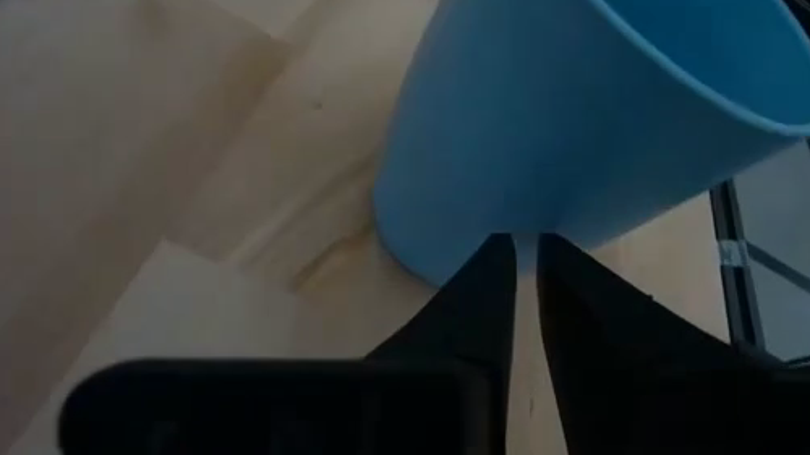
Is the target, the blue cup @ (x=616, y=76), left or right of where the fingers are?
right
